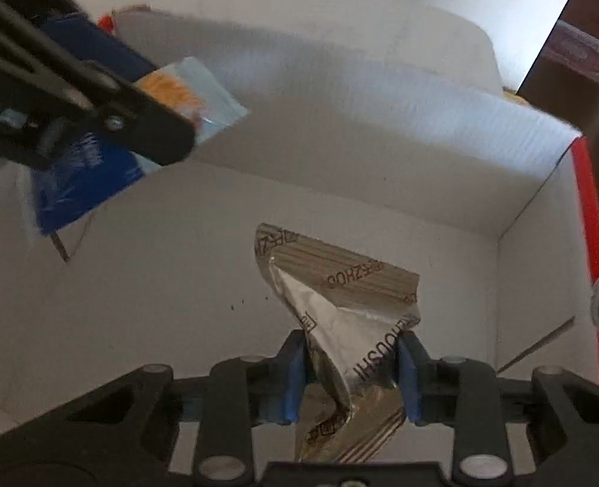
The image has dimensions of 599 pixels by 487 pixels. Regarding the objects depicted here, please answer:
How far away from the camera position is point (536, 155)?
224mm

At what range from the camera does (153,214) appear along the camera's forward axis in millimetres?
273

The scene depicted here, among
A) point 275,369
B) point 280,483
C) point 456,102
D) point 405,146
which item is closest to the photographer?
point 280,483

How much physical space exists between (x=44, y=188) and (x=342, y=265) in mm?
109

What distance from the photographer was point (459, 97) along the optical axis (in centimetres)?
21.2

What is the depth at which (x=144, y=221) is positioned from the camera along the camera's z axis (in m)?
0.269

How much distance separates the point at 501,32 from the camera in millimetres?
1054

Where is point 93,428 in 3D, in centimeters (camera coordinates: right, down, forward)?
(-3.5, 3.0, 6.4)

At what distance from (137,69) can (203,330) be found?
14.1 cm

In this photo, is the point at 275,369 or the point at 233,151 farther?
the point at 233,151

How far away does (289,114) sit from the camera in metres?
0.251

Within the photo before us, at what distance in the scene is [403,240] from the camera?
0.930ft

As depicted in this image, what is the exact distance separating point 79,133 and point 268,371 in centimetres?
7.0

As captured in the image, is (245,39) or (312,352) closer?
(312,352)

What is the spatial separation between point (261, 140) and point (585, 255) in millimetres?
196

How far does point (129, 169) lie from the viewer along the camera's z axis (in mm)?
149

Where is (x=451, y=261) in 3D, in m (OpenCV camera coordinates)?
(0.099, 0.012, 0.279)
